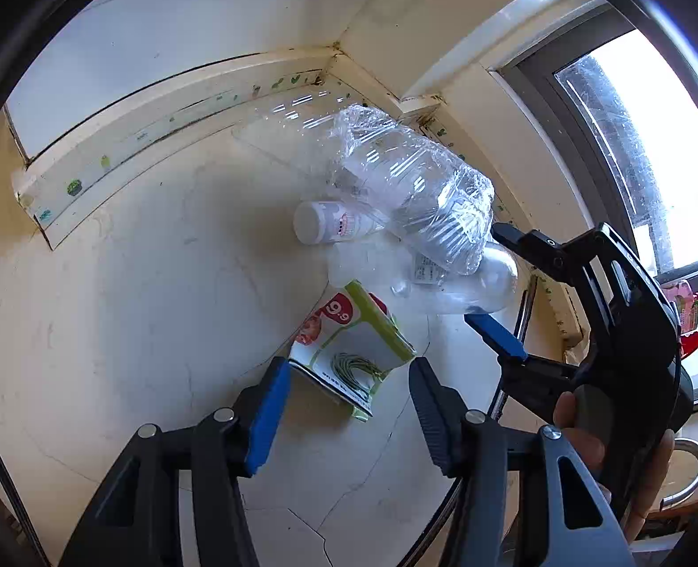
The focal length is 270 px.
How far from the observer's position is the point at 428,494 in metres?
0.153

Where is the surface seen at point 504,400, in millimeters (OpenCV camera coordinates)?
(150, 110, 215)

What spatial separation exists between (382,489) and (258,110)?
28.0 cm

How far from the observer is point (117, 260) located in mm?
102

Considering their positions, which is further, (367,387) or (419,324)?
(419,324)

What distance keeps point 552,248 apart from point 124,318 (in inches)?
8.60

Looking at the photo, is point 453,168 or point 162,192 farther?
point 453,168

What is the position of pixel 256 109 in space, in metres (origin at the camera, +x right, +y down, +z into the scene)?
(-0.069, -0.131, 0.167)

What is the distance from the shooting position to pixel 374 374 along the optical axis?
14.6cm

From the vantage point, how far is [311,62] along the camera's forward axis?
0.175 metres

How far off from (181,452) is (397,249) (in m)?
0.178

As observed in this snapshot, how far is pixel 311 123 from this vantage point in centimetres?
18.9

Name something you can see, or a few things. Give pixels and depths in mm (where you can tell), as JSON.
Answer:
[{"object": "small white bottle", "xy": [330, 221], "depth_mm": 144}, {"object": "clear crushed plastic bottle", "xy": [418, 193]}, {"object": "clear cup", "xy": [463, 287]}, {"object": "counter", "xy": [148, 304], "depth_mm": 107}, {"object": "window", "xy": [631, 140]}]

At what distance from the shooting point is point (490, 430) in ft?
0.208

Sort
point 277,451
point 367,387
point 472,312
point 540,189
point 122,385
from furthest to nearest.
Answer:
point 540,189 > point 472,312 > point 367,387 > point 277,451 > point 122,385

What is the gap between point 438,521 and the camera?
149mm

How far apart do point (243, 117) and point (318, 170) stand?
2.78 inches

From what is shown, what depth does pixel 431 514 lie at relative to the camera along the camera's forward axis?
14.9cm
